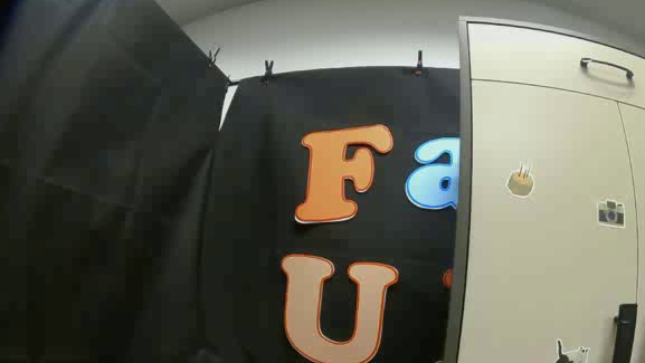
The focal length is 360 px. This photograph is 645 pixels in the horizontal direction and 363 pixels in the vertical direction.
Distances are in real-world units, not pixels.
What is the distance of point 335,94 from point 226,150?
406 millimetres

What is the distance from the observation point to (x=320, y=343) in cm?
84.8

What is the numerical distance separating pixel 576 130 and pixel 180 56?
39.55 inches

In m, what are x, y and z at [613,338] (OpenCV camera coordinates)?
(0.340, 0.201, 0.275)

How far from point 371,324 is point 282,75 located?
39.03 inches

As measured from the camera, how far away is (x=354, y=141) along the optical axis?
41.79 inches

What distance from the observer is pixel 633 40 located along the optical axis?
1.900m

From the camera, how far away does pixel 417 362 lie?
0.752m

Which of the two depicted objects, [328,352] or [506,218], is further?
[328,352]

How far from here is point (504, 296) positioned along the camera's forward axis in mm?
345

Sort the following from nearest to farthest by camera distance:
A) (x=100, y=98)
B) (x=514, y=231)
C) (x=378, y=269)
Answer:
1. (x=514, y=231)
2. (x=100, y=98)
3. (x=378, y=269)

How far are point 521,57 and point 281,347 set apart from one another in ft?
3.115

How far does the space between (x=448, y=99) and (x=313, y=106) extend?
431mm

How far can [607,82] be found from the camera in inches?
16.65

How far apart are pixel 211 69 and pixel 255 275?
0.758 m

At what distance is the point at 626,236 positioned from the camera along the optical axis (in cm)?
32.4

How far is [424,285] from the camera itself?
32.73 inches

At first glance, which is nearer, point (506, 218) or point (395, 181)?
point (506, 218)

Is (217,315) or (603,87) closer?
(603,87)

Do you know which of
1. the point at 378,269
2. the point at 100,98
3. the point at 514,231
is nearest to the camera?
the point at 514,231

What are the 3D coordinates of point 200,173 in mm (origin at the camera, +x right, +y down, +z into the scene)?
(-359, -35, 1005)

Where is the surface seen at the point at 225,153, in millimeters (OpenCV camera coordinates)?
(-305, -105, 1087)

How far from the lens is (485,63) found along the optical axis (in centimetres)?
49.9
